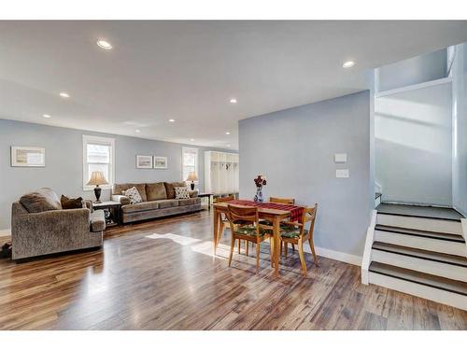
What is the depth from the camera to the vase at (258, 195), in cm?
346.9
